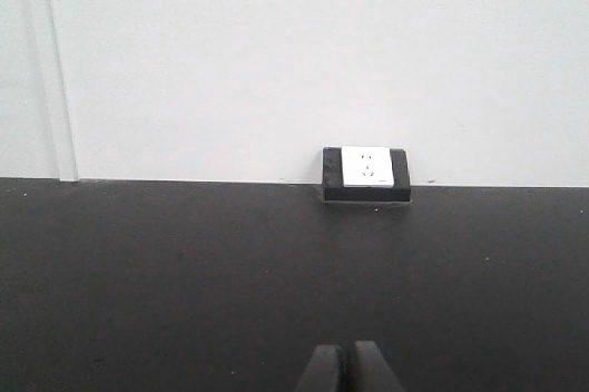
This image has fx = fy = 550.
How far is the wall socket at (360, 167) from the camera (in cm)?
94.3
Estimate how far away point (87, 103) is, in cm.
90.4
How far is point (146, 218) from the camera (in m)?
0.812
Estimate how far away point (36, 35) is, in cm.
85.3
